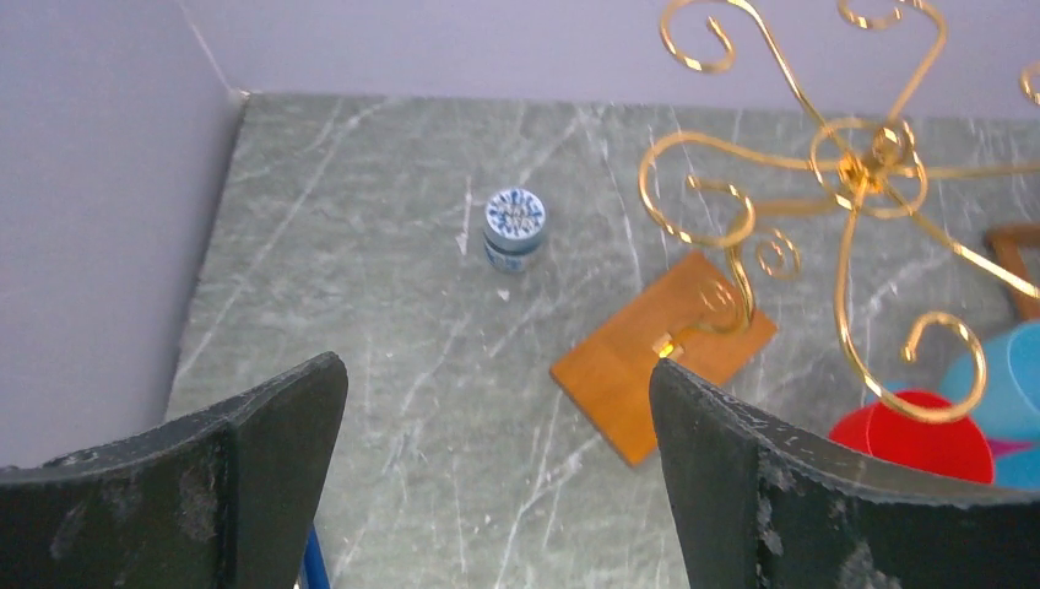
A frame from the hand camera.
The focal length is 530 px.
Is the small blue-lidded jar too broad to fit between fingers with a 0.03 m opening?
Yes
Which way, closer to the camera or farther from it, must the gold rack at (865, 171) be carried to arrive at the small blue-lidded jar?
Farther
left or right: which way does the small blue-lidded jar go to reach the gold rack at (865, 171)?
Right
